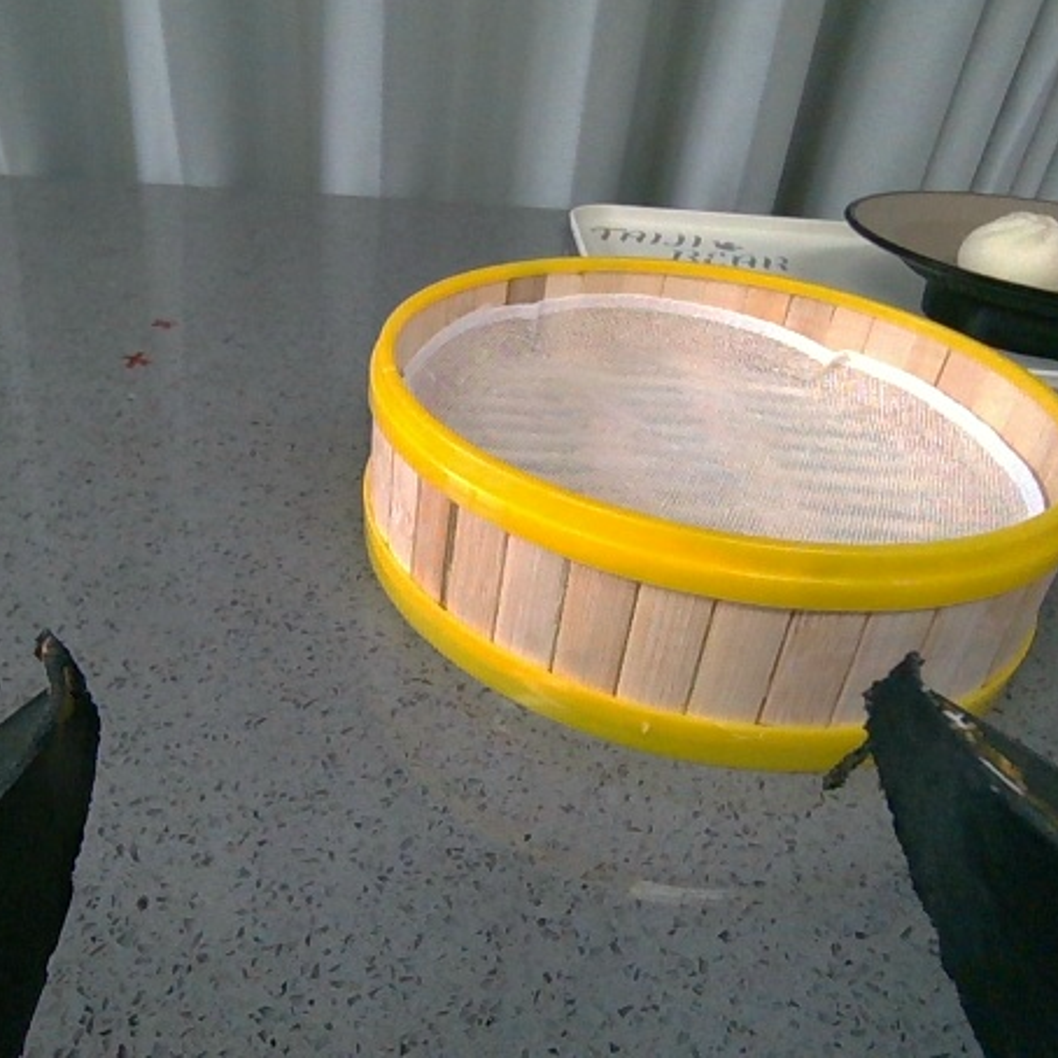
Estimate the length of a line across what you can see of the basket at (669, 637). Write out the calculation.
Actual size ~ 18.4 cm
Edge pixels: (371, 446), (1050, 581)
Size in the image = sqrt((1050 - 371)**2 + (581 - 446)**2) = 692 px
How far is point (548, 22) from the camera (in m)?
0.664
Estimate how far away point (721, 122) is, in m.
0.691
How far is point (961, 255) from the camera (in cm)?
51.1
